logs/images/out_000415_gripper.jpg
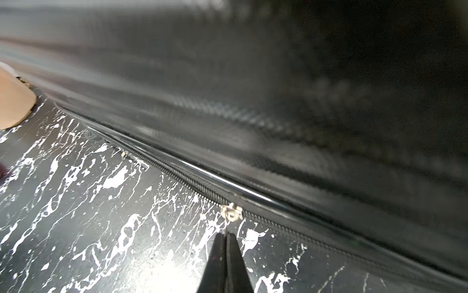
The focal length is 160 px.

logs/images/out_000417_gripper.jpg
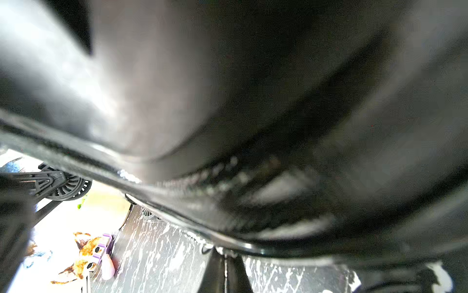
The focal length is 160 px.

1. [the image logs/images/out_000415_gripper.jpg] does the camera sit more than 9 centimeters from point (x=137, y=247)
Yes.
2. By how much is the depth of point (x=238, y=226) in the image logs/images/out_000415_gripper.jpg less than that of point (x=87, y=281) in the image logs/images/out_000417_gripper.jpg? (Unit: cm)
33.1 centimeters.
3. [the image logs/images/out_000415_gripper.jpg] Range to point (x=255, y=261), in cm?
About 16.7 centimeters.
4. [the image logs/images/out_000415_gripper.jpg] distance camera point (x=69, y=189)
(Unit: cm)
About 26.4 centimeters.
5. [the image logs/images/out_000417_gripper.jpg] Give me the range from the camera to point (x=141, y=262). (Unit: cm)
About 32.3 centimeters.
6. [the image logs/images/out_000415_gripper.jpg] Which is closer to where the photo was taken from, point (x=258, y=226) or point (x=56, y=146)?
Point (x=258, y=226).
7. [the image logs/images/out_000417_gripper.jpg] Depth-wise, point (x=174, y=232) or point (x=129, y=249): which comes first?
Point (x=174, y=232).
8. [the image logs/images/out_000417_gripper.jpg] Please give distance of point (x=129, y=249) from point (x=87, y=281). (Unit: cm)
About 29.4 centimeters.
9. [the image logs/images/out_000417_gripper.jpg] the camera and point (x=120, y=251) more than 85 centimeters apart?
No.
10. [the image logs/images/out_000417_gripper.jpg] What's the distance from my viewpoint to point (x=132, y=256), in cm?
About 36.2 centimeters.
